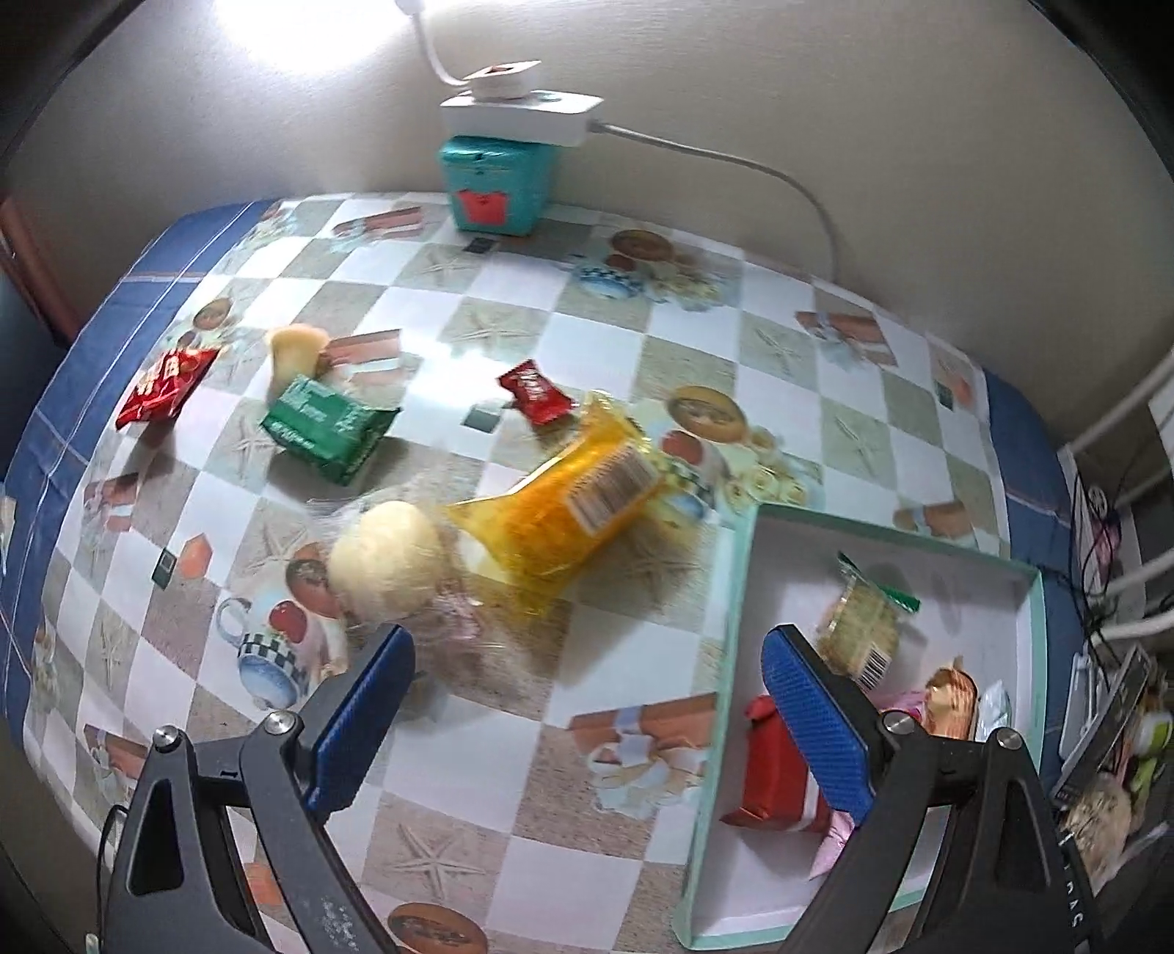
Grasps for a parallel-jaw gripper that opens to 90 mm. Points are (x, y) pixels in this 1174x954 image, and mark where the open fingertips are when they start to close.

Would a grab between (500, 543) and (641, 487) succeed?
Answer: No

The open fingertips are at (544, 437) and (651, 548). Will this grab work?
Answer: Yes

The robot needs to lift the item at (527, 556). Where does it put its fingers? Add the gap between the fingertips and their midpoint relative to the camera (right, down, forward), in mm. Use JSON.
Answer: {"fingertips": [[534, 455], [617, 579]], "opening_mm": 77, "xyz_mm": [-6, 5, 224]}

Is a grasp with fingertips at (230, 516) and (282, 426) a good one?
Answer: No

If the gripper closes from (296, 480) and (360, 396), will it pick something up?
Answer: Yes

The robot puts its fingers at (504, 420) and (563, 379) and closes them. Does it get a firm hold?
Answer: Yes

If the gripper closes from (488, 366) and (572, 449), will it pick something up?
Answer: No

